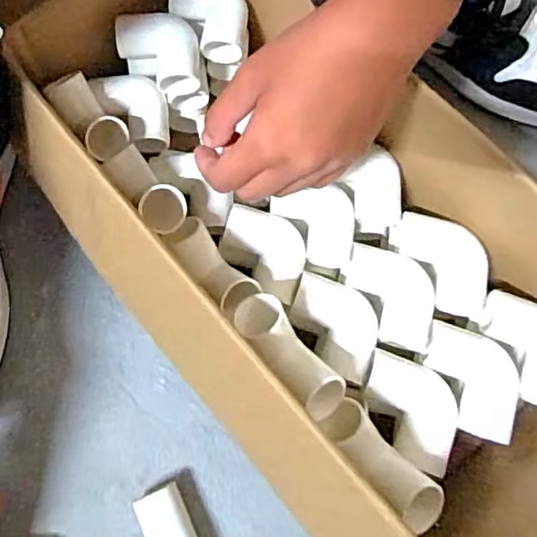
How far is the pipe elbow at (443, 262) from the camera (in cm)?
38.7
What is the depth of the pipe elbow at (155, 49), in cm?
40.6
